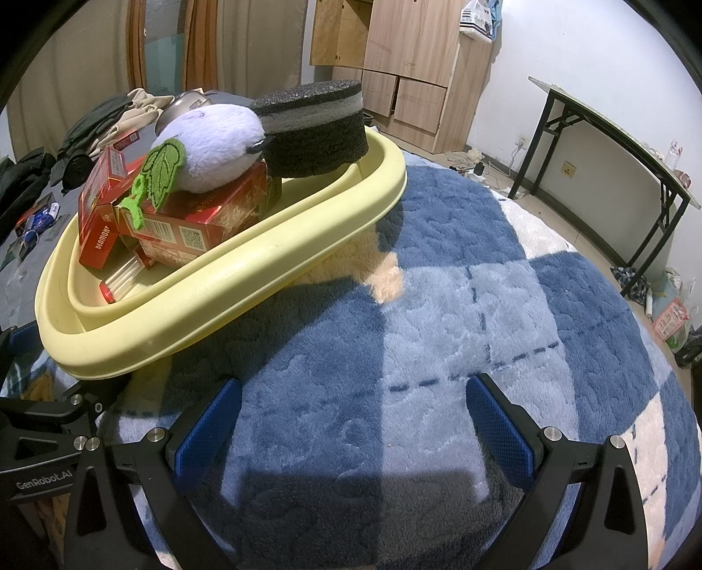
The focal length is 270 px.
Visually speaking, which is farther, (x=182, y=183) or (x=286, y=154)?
(x=286, y=154)

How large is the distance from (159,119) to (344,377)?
9.49 inches

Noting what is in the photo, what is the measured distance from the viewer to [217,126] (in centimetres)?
11.0

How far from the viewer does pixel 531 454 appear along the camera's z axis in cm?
6.1

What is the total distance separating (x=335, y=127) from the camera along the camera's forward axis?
0.469 ft

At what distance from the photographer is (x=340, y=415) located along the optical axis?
114 mm

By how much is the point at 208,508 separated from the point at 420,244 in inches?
7.63

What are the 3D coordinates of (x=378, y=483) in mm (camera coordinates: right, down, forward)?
(11, 75, 97)

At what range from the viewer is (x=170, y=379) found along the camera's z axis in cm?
11.5

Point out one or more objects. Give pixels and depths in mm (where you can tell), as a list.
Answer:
- wooden wardrobe (408,66)
- dark round sponge (316,132): 142 mm
- green leaf (162,174): 104 mm
- black-legged folding table (617,136)
- blue checked blanket (483,285): 159 mm
- pale yellow basin (198,316): 103 mm

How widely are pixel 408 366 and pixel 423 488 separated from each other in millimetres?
59

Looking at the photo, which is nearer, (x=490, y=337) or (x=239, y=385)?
(x=239, y=385)

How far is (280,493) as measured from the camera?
9.1cm

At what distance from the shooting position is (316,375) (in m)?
0.124

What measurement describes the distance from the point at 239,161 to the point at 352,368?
4.79 inches

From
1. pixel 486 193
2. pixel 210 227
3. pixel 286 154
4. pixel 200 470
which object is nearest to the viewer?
pixel 200 470

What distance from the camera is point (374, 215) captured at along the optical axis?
144 millimetres

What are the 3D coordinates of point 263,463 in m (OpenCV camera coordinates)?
(-0.039, 0.069, 0.099)
